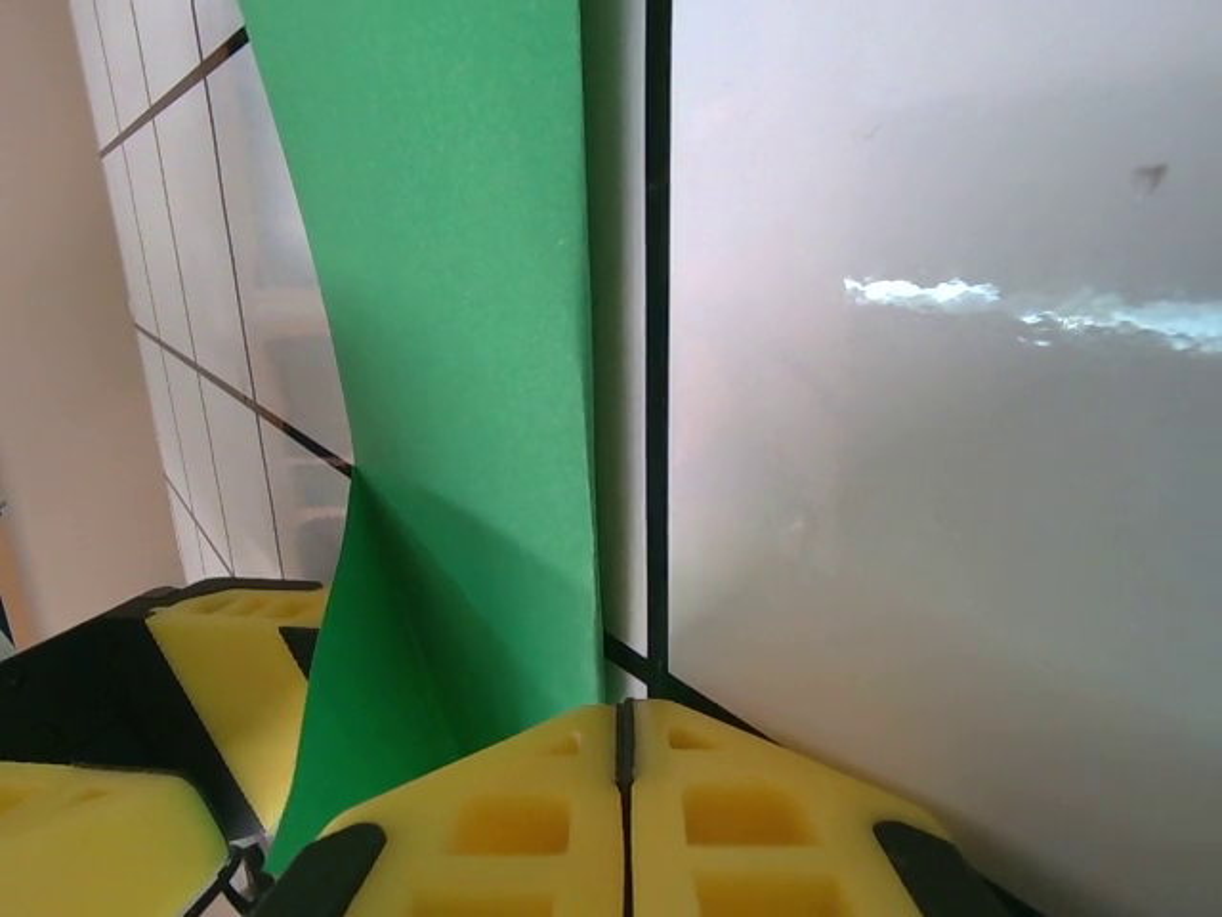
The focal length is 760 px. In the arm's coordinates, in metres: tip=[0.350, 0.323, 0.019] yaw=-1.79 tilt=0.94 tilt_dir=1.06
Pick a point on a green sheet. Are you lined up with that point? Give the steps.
Green sheet: at (426, 113)
Going straight down, the gripper lands at: (664, 727)
Error right in the picture ≈ -0.041 m
Error up in the picture ≈ 0.080 m
Picture right, in the arm's axes = (cos(yaw), sin(yaw)) = (cos(-1.79), sin(-1.79)) = (-0.217, -0.976)
Picture up, in the arm's axes = (-sin(yaw), cos(yaw)) = (0.976, -0.217)
Move = error right · picture right + error up · picture up = -0.041 · (-0.217, -0.976) + 0.080 · (0.976, -0.217) = (0.087, 0.023) m
Target = tip + move = (0.350, 0.323) + (0.087, 0.023) = (0.437, 0.346) m
Distance to move = √(0.087² + 0.023²) = 0.090 m
Lined up (within 0.02 m)? 0.090 ≥ 0.02, so no
